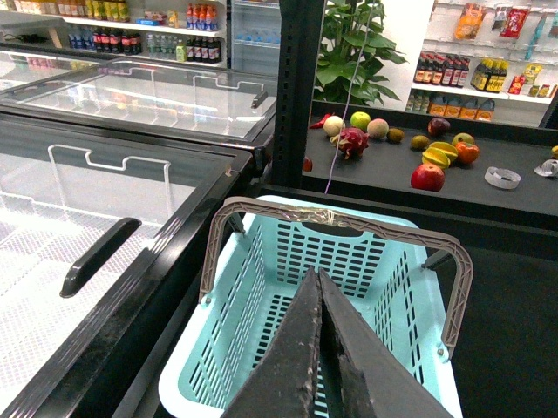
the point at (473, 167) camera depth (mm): 1280
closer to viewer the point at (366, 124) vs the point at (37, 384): point at (37, 384)
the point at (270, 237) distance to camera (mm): 651
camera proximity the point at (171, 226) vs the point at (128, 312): point at (128, 312)
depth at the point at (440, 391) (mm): 343
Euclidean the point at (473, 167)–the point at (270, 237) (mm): 992
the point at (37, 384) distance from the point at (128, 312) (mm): 114
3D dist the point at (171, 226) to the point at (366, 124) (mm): 1082
